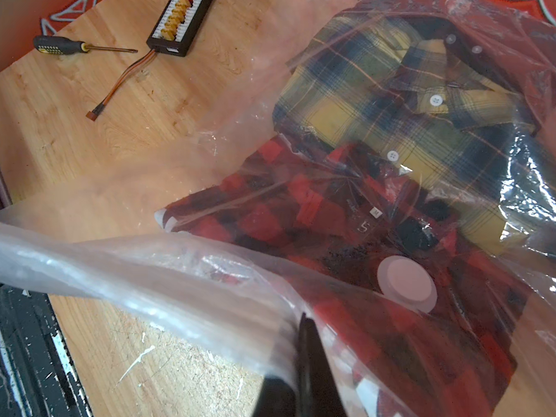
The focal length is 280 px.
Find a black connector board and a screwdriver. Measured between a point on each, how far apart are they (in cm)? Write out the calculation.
Black connector board: pixel (178, 24), depth ~ 47.9 cm
Screwdriver: pixel (54, 45), depth ~ 50.0 cm
Offset in the image plane ~ 23.5 cm
Depth offset = 50.0 - 47.9 = 2.1 cm
Distance = sqrt(offset in the image plane**2 + depth offset**2) = sqrt(23.5**2 + 2.1**2) = 23.6 cm
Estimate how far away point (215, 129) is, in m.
0.420
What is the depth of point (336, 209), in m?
0.303
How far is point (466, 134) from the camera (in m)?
0.289
